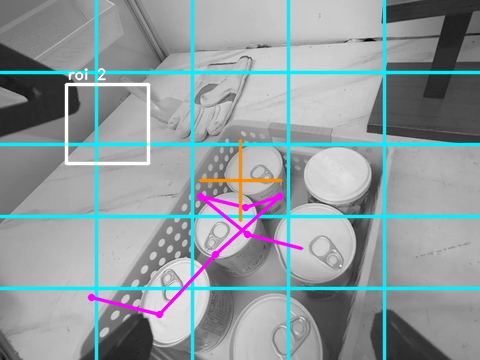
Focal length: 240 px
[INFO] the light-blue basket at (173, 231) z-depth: 11 inches
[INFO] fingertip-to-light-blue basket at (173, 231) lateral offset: 4 inches to the left
